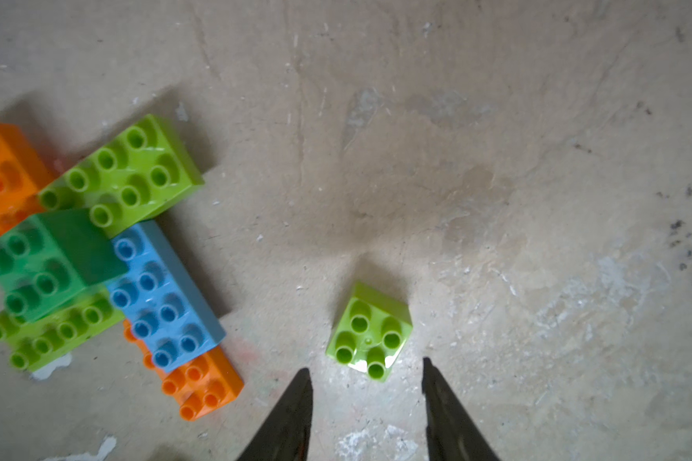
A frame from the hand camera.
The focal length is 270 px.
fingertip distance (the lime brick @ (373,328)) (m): 0.028
